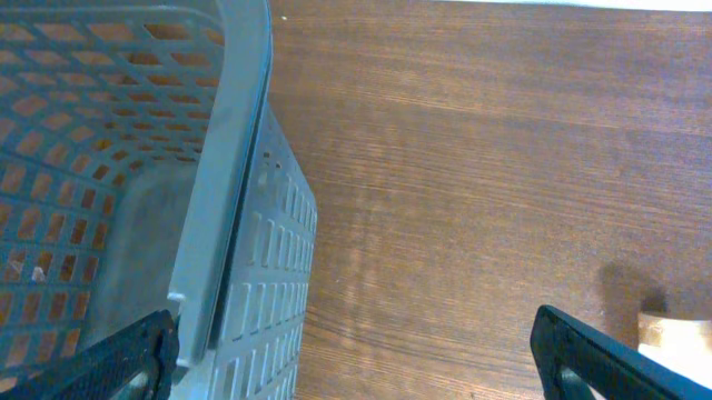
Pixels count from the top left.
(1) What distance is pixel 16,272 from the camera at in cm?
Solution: 29.7 cm
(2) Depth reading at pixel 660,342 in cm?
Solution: 29.9 cm
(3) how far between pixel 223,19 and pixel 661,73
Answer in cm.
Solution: 46.2 cm
